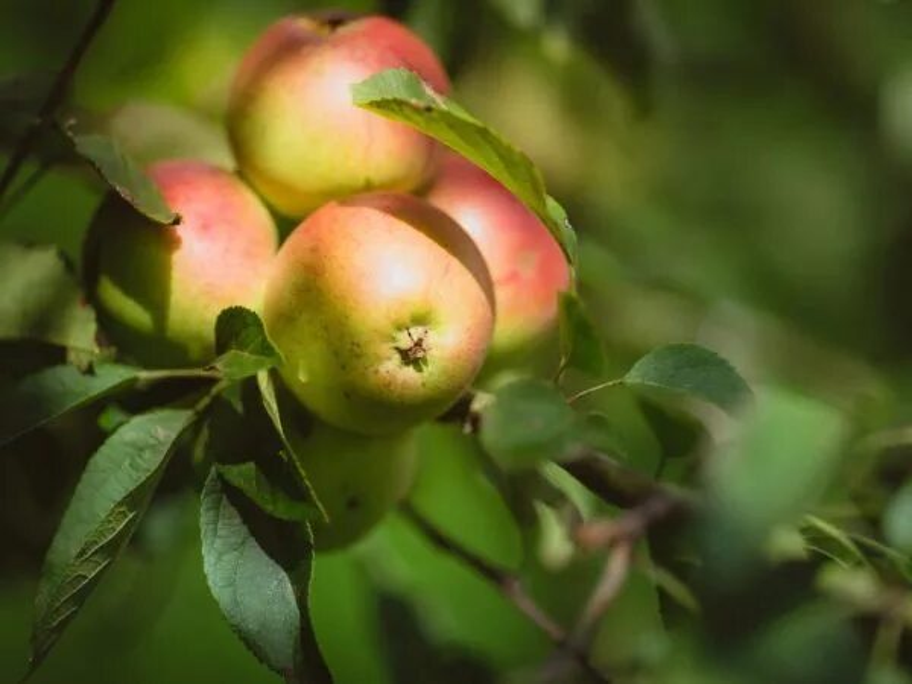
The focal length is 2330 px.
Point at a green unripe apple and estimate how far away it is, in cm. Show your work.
Position in the image: (379, 312)
Edge pixels: (379, 193), (379, 433)
Span in the image = 433 − 193 = 240 px
Physical span ≈ 6.0 cm
Depth = focal length × physical span ÷ span in the image = 2330 × 6.0 ÷ 240 = 58.2 cm
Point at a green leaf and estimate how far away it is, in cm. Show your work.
Position in the image: (101, 519)
Edge pixels: (31, 665), (167, 409)
Span in the image = √((167 − 31)² + (665 − 409)²) = 290 px
Physical span ≈ 7.1 cm
Depth = focal length × physical span ÷ span in the image = 2330 × 7.1 ÷ 290 = 57.0 cm
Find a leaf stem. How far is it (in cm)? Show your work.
Position in the image: (178, 374)
Edge pixels: (139, 377), (221, 373)
Span in the image = √((221 − 139)² + (377 − 373)²) = 82 px
Physical span ≈ 2.1 cm
Depth = focal length × physical span ÷ span in the image = 2330 × 2.1 ÷ 82 = 59.7 cm
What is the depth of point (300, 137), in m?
0.62
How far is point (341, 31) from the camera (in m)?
0.63
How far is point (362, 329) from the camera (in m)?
0.58
